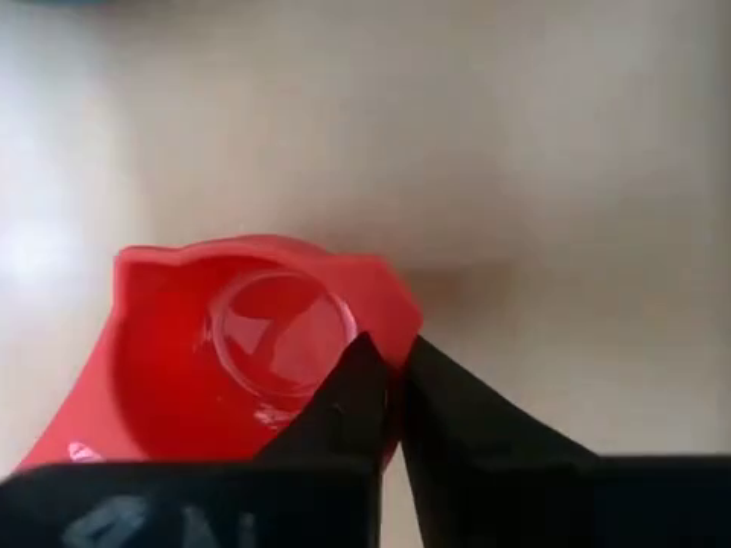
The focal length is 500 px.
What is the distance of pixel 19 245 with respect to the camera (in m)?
0.135

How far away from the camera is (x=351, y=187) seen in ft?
0.390

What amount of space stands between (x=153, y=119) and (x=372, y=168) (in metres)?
0.056

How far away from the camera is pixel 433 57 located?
11.0 cm

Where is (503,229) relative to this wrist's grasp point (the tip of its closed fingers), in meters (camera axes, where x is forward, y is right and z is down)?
(0.007, 0.025, -0.029)

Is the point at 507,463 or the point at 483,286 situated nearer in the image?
the point at 507,463

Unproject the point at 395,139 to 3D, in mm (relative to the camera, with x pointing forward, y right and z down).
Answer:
(115, 7, -31)

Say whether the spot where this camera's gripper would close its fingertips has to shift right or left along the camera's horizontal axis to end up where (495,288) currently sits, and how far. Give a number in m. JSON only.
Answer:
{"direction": "right", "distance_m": 0.024}

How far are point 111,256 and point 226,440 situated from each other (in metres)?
0.061

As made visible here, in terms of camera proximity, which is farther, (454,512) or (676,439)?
(676,439)

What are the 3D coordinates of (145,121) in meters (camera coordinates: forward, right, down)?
(0.122, -0.055, -0.038)

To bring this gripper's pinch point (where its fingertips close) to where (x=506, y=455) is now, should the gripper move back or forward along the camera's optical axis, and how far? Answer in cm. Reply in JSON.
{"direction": "back", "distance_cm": 5.1}

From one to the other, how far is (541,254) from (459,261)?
0.019 meters

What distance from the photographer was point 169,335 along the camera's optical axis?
0.113m

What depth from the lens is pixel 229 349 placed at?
0.118 metres

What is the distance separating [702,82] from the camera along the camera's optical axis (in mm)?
104

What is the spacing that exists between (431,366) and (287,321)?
0.043 meters

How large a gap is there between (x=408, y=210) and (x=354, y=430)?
66 millimetres

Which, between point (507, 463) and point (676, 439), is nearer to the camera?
point (507, 463)

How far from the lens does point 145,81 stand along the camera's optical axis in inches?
4.71

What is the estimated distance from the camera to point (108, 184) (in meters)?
0.127

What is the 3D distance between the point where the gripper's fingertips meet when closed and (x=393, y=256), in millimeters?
26

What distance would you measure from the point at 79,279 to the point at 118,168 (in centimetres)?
3.4

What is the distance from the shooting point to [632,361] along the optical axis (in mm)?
120

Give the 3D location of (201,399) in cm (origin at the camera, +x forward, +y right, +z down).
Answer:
(11.2, -3.7, 2.9)
